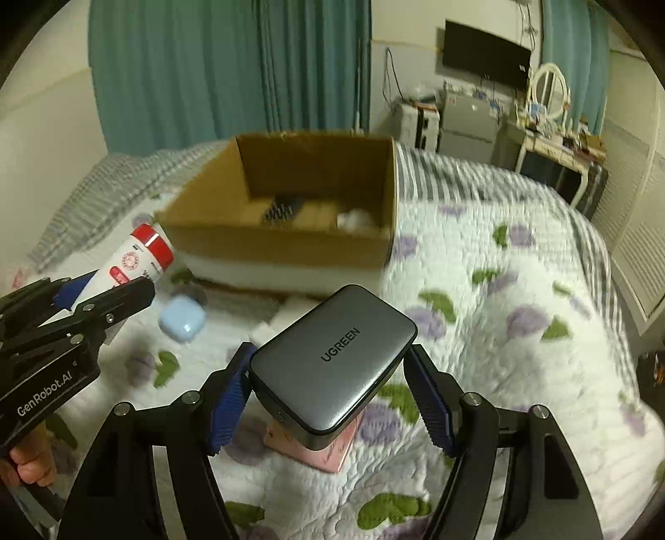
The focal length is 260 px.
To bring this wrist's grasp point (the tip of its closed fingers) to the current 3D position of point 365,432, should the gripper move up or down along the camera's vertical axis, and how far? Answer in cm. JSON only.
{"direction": "down", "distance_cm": 9.1}

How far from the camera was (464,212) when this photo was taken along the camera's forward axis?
33.6cm

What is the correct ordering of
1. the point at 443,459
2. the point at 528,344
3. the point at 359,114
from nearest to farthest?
the point at 443,459 < the point at 528,344 < the point at 359,114

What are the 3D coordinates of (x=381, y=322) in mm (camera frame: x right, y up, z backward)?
(21, -18, -105)

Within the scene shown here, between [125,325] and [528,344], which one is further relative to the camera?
[125,325]

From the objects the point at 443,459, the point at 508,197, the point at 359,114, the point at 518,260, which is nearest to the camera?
the point at 443,459

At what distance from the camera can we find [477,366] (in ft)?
0.61

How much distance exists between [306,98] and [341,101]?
12.05 inches

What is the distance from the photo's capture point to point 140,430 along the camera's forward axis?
5.4cm

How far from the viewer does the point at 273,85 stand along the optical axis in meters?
1.70

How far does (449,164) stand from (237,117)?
1.69 metres

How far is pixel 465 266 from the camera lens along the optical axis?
29.5cm

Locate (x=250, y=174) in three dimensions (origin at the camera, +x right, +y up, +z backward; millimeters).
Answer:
(-122, 157, -350)

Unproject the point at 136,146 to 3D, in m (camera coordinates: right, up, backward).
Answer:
(-0.940, 0.640, -0.838)

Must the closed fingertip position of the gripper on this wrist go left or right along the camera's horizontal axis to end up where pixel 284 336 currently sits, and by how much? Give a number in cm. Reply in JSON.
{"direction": "left", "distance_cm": 1.9}

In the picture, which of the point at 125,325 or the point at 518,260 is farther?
the point at 518,260

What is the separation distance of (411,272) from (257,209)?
0.784 feet

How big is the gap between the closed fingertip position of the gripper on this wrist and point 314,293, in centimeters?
12.1

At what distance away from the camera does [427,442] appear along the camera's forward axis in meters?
0.15

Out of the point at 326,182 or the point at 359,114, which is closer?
the point at 326,182

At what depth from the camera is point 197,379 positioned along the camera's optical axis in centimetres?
21.2

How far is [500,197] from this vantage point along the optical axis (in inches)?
13.19

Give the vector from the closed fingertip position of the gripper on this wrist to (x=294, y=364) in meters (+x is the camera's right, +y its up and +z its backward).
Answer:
(-0.015, 0.006, 0.041)

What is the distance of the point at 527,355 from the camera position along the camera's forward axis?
14.8 centimetres

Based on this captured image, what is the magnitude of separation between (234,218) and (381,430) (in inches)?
12.60

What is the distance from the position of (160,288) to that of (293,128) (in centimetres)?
222.4

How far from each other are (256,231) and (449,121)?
1.75 metres
